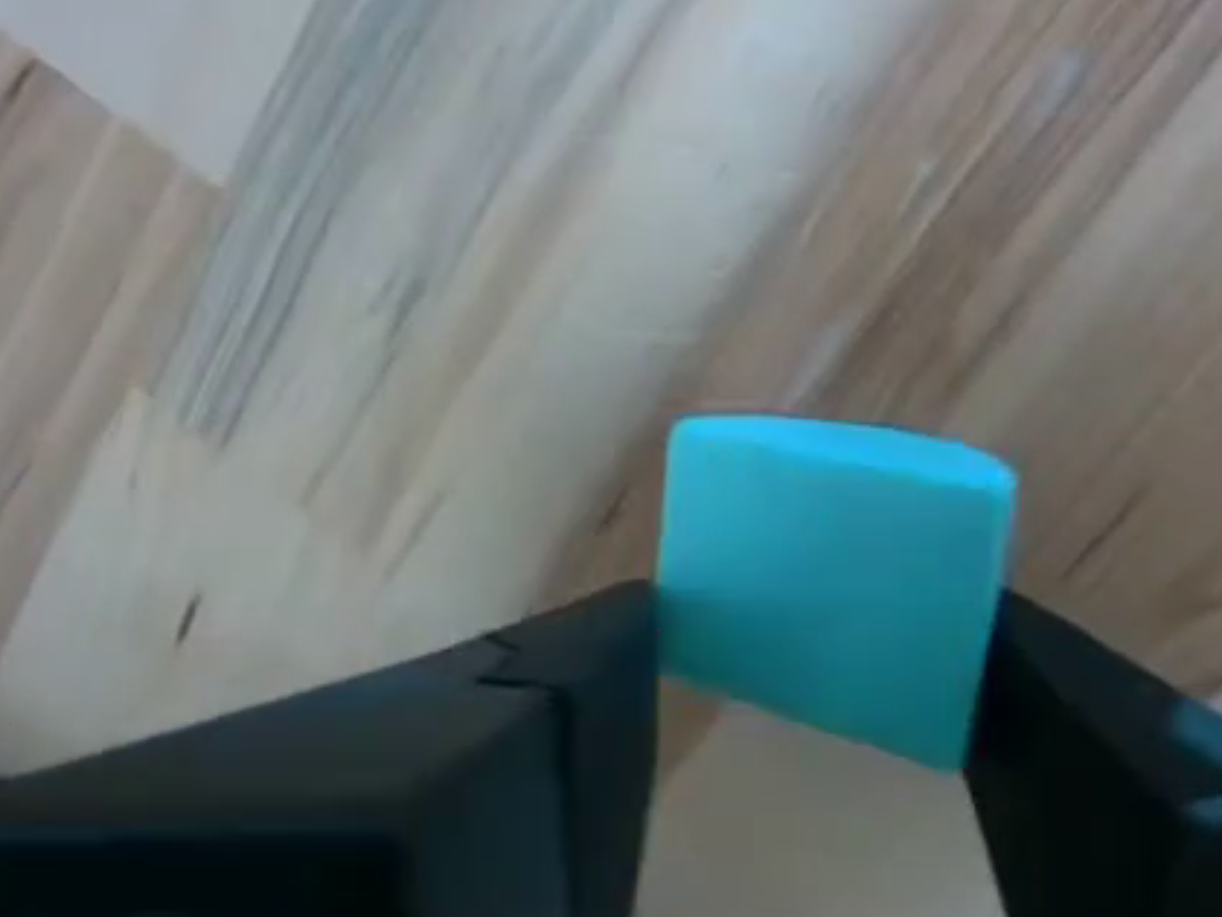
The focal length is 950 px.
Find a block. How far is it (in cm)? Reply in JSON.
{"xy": [833, 522], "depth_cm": 8.7}
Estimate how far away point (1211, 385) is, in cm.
10.0
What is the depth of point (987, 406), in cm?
10.4
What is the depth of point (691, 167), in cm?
10.4
